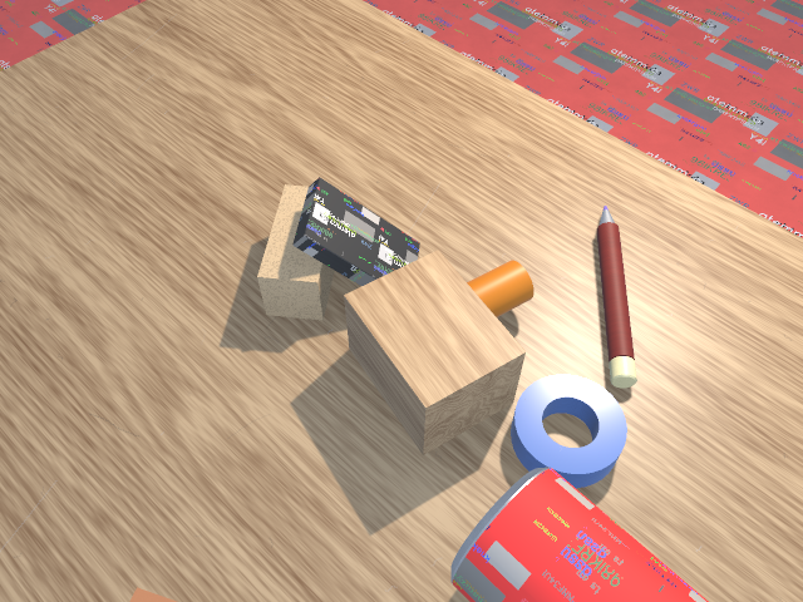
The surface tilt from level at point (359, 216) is 40 deg.
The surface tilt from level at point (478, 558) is 49 deg.
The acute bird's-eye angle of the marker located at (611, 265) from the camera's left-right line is 85 deg.
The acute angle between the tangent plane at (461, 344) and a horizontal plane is 0 deg.
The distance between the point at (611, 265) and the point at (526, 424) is 14 centimetres.
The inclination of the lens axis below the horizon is 53 deg.
